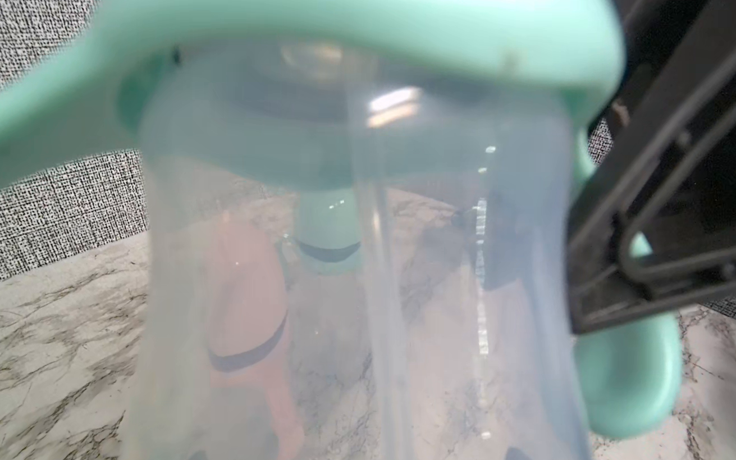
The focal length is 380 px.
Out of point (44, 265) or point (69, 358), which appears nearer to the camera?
point (69, 358)

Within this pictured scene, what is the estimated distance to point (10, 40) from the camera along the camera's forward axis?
1.320 ft

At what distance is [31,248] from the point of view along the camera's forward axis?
0.45m

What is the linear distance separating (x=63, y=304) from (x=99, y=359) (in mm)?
98

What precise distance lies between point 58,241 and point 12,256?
0.05 metres

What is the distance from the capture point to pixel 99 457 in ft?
0.87

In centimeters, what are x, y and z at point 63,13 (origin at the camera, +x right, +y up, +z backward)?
(-35.6, 23.5, -42.8)

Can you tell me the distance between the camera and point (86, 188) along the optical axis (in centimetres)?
48.8

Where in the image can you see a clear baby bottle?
(379, 310)

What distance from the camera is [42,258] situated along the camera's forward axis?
439 mm

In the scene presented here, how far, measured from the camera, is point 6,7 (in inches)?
15.49

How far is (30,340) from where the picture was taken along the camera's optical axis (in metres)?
0.34

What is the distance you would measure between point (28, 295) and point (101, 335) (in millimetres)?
114

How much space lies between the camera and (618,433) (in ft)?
0.24

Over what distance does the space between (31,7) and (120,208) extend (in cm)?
23.5

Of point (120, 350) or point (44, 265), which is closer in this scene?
point (120, 350)

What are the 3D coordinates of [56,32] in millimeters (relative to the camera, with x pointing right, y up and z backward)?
(-365, 215, -429)
